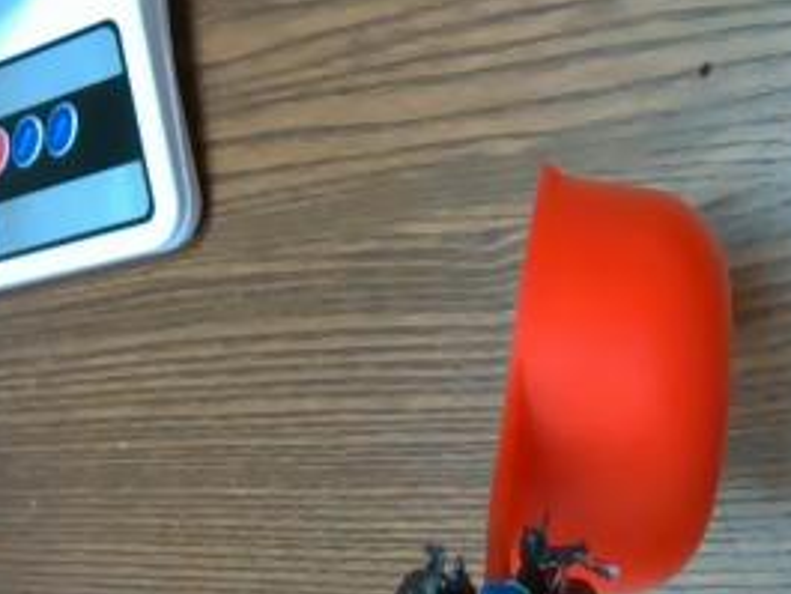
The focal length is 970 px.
Please estimate the real-world length of the orange scoop, taking its longest visible dimension.
1. 3 centimetres 2. 6 centimetres
2. 6 centimetres
dist the orange scoop at [619, 344] to the white scale at [4, 174]?
1. 22 centimetres 2. 10 centimetres 3. 15 centimetres 4. 33 centimetres
1. 22 centimetres
Do you think the orange scoop or the white scale is closer to the camera?
1. the orange scoop 2. the white scale
1. the orange scoop
